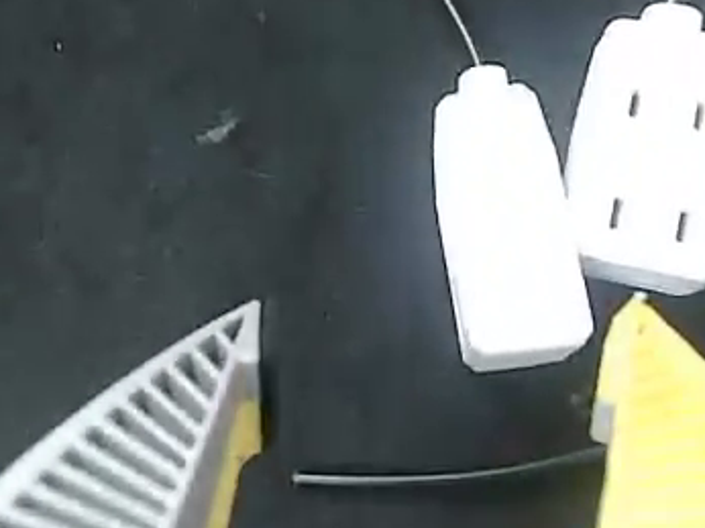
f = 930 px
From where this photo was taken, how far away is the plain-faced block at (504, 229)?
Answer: Depth: 6 in.
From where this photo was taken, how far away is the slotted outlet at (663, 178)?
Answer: Depth: 6 in.
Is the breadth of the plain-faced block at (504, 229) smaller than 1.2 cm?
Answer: no
